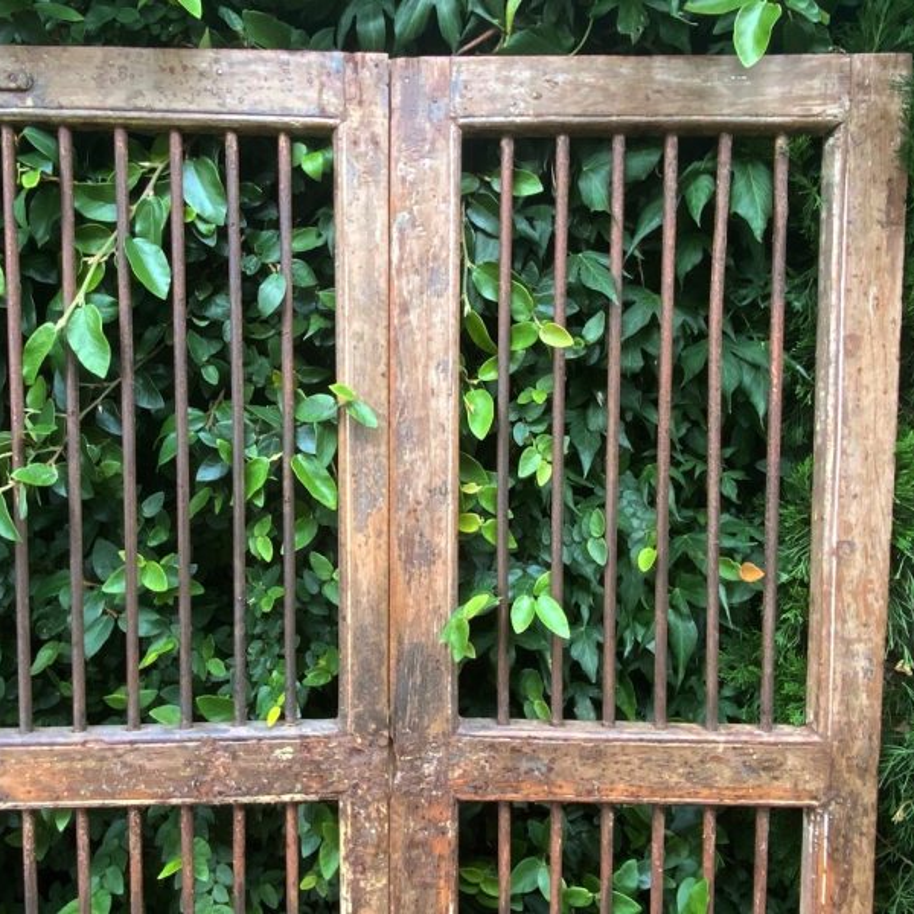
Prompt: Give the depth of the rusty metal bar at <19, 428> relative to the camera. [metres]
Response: About 1.29 m.

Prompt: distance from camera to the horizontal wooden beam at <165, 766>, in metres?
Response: About 1.31 m.

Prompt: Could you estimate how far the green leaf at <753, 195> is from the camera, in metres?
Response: About 1.31 m.

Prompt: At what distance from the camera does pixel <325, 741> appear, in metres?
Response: About 1.32 m.

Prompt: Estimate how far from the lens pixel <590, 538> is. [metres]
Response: About 1.35 m.

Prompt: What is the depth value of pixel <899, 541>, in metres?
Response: About 1.31 m.

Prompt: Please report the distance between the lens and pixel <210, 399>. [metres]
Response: About 1.41 m.

